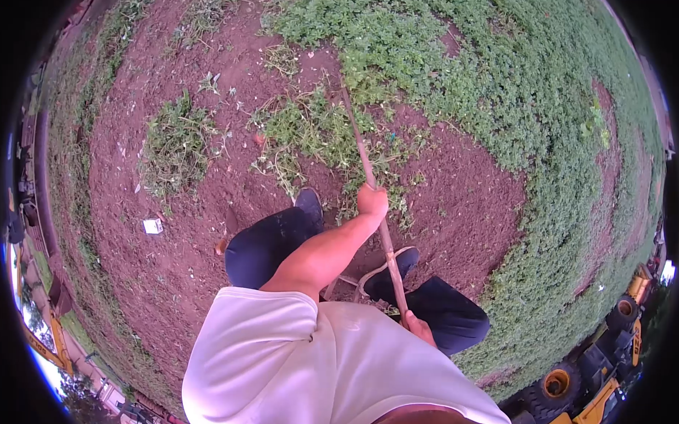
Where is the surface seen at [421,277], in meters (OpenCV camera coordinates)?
(0.358, 0.287, 0.899)

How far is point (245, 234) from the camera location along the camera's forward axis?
41.3cm

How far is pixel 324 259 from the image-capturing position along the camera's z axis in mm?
365

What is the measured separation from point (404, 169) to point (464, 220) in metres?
0.353

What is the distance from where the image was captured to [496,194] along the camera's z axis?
0.805 metres

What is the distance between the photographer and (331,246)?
15.41 inches

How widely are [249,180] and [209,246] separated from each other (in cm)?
40.0

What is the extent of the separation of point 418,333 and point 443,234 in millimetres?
502

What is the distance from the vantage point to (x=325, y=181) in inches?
29.26

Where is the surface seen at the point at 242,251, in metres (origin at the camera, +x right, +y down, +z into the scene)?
(-0.167, 0.068, 0.350)

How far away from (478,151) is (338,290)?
82.1 cm

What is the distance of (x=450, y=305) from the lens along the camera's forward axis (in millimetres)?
558

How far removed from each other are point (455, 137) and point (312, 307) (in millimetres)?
766

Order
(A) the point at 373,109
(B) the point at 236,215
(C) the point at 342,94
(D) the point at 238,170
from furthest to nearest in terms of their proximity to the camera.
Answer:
1. (B) the point at 236,215
2. (D) the point at 238,170
3. (A) the point at 373,109
4. (C) the point at 342,94

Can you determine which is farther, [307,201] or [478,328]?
[307,201]

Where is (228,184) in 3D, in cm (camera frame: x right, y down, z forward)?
(-41.8, -10.3, 75.8)

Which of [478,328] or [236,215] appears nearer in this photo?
[478,328]

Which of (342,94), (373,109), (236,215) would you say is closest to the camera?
(342,94)

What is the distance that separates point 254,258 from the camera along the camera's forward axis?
338mm

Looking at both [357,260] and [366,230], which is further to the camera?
[357,260]

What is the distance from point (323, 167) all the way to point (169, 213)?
762 millimetres

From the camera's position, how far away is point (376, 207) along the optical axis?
0.510 meters

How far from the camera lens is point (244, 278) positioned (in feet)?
1.110
